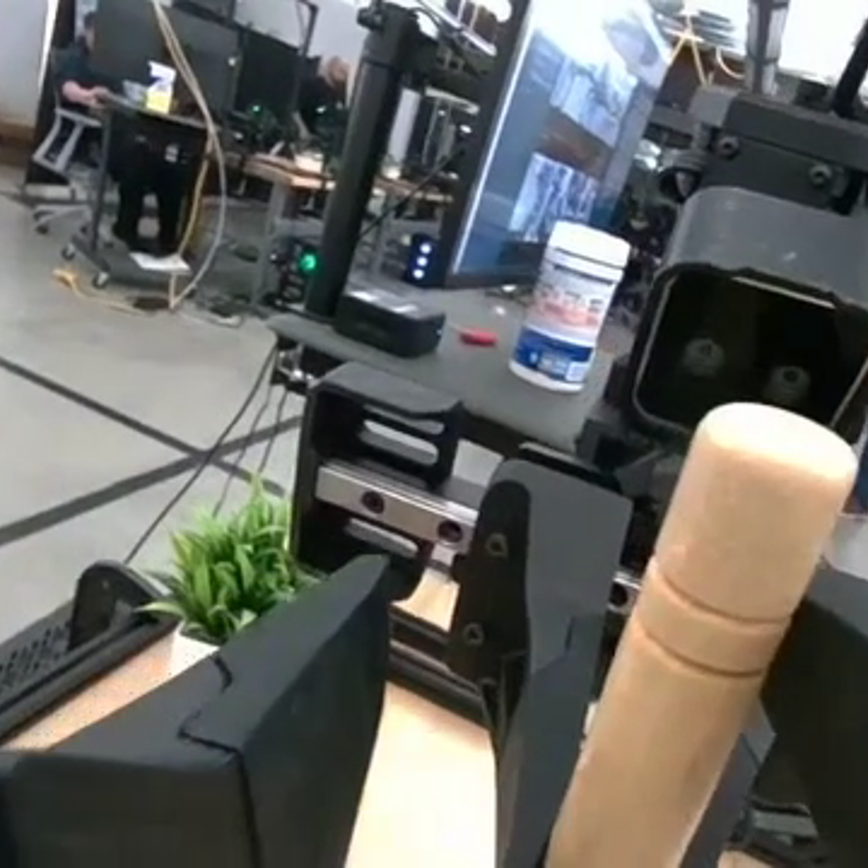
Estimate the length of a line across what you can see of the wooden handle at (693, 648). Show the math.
Physical span ≈ 1.6 cm
Opposite edges: (628, 624), (764, 674)
Apparent span = sqrt((764 - 628)^2 + (674 - 624)^2) = 145 px
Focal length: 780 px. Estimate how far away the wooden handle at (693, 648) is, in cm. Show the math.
Depth = focal length * physical span / apparent span = 780 * 1.6 / 145 = 8.6 cm
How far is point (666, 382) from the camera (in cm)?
17.5
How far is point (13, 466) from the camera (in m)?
2.36
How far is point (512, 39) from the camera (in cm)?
77.4
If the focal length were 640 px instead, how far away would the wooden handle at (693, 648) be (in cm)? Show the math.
Depth = focal length * physical span / apparent span = 640 * 1.6 / 145 = 7.1 cm
